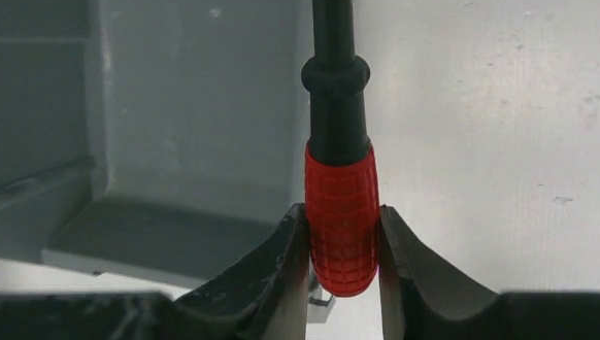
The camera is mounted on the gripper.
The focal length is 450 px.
Q: In three-dimensional space, how far apart are the surface at (436, 214) and the surface at (3, 115)? Answer in a sentence.
A: The surface at (436, 214) and the surface at (3, 115) are 38.4 centimeters apart.
Q: what is distance of the surface at (436, 214) to the camera
Answer in a sentence.
A: The z-distance from the camera to the surface at (436, 214) is 42.3 centimeters.
Q: depth of the surface at (3, 115)
Answer in a sentence.
A: The surface at (3, 115) is at a depth of 38.7 centimeters.
Q: is the surface at (297, 183) closer than 20 centimeters to the camera
(yes/no)
A: no
